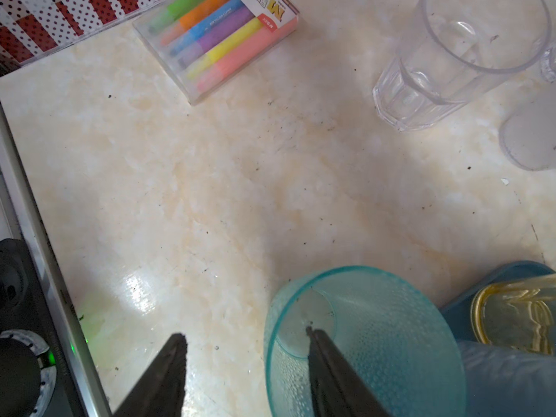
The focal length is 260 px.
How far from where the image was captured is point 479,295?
0.773ft

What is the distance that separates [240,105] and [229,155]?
5.0cm

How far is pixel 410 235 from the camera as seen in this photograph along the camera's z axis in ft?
0.813

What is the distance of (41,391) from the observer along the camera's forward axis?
163 mm

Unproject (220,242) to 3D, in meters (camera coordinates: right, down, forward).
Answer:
(-0.051, 0.027, 0.223)

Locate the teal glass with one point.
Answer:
(364, 352)

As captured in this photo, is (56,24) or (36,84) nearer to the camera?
(36,84)

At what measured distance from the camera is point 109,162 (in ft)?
0.736

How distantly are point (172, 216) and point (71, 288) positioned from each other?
0.331ft

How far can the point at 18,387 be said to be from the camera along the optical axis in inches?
5.74

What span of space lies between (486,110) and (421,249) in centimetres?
15.3

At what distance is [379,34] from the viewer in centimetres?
29.3

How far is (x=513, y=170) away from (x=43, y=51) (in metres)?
0.535

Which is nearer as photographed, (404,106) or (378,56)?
(404,106)

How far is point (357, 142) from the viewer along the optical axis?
0.261 metres

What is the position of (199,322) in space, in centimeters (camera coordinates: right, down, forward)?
(-6.5, 8.8, 20.7)

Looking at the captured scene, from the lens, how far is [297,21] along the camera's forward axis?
0.269 m

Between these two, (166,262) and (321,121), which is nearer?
(166,262)
